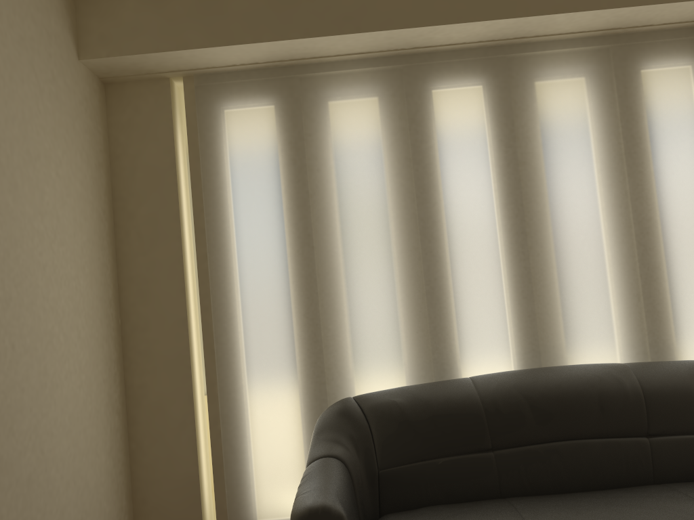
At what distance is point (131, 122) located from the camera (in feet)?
10.4

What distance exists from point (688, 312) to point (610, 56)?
139cm

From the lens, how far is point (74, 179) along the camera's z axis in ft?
9.00

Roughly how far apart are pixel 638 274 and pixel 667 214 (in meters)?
0.35

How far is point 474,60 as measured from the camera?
10.4ft

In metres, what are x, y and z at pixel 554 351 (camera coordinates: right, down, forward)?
(1.06, 0.47, 3.05)

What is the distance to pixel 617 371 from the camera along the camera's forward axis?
2750 mm

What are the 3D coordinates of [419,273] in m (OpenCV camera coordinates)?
(0.37, 0.07, 3.09)

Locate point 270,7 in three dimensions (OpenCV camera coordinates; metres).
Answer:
(-0.37, -1.22, 2.90)

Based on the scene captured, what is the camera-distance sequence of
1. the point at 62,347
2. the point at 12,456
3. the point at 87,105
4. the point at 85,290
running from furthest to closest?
the point at 87,105 → the point at 85,290 → the point at 62,347 → the point at 12,456

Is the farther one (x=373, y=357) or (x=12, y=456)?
(x=373, y=357)

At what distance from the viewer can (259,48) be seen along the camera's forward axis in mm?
2955

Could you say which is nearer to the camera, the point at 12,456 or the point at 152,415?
the point at 12,456

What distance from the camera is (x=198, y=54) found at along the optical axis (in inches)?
117

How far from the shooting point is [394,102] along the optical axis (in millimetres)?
3152

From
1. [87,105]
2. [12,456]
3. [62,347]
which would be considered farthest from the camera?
[87,105]

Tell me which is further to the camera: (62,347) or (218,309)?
(218,309)

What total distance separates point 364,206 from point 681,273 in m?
1.66

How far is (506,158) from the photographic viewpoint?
3122 mm

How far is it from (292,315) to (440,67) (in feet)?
4.97

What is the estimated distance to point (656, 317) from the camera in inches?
120

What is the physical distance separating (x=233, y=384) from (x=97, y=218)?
1.07 meters

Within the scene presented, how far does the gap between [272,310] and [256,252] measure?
0.31 metres
